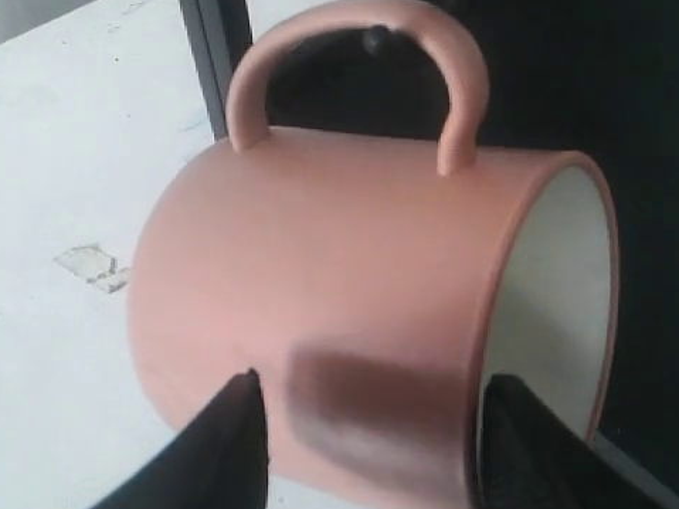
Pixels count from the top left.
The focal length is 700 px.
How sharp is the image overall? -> somewhat soft and blurry
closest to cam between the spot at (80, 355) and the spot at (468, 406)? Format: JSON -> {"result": "spot at (468, 406)"}
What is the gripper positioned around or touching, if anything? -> the rim and side of a pink mug
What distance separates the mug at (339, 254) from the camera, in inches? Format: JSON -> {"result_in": 5.2}
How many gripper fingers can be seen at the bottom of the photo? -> two
